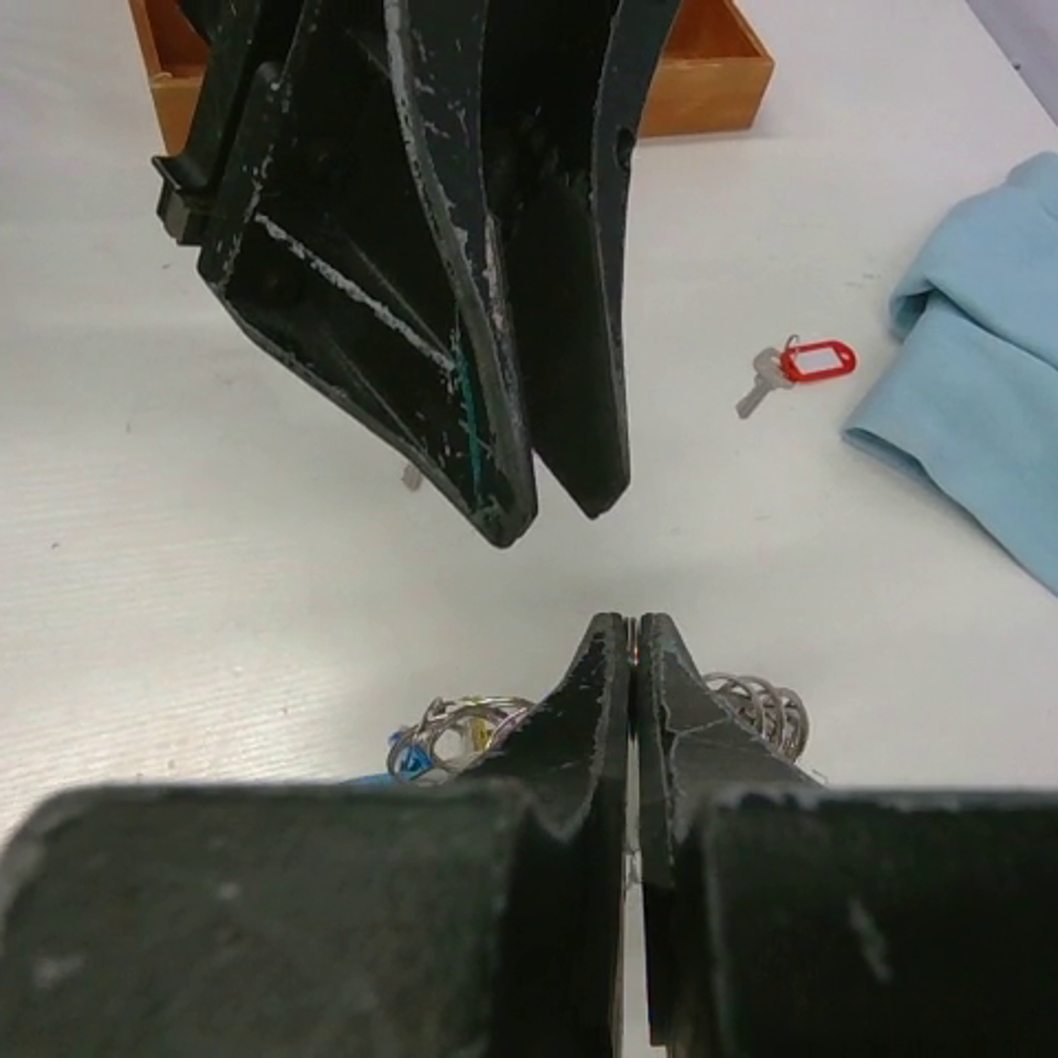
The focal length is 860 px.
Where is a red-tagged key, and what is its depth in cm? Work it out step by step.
Position in the image: (816, 362)
Endpoints: (781, 358), (856, 365)
Size in the image = √((856 - 781)² + (365 - 358)²) = 75 px
Actual size ≈ 4.3 cm
Depth = focal length · actual size / size in the image = 860 · 4.3 / 75 = 49.3 cm
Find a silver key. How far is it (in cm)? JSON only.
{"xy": [768, 362], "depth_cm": 45.8}
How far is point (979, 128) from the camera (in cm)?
62.7
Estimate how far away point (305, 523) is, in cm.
35.2
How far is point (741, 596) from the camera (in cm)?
38.3
